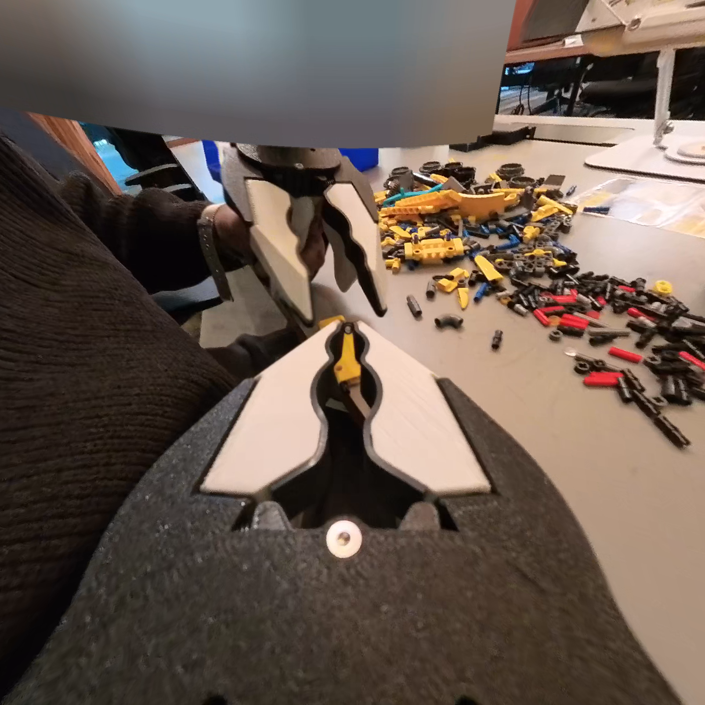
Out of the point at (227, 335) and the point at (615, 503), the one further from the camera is the point at (227, 335).
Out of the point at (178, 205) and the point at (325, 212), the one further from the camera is the point at (178, 205).
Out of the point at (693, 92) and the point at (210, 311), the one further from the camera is the point at (693, 92).
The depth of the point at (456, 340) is 225 millimeters.
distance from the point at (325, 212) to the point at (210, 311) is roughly 918 millimeters
